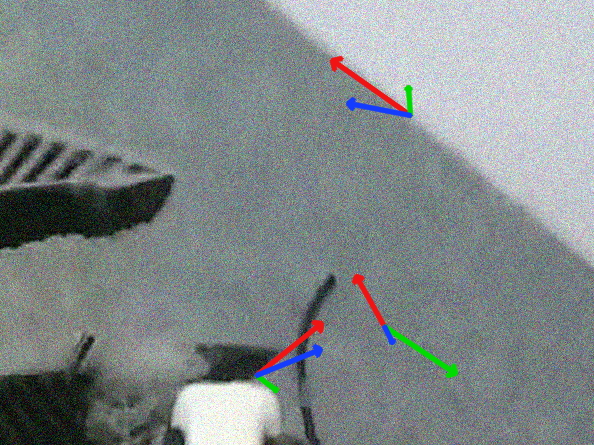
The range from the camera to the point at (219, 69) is 50.3 cm.
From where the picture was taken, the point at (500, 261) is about 48.2 cm away.
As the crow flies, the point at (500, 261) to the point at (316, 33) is 17.1 cm.
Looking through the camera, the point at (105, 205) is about 14.7 cm away.
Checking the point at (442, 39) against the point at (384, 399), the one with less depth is the point at (384, 399).
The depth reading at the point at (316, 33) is 53.8 cm.
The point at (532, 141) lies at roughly 48.5 cm from the camera.
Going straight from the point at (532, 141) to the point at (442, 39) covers 7.2 cm.
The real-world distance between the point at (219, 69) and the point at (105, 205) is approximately 36.4 cm.
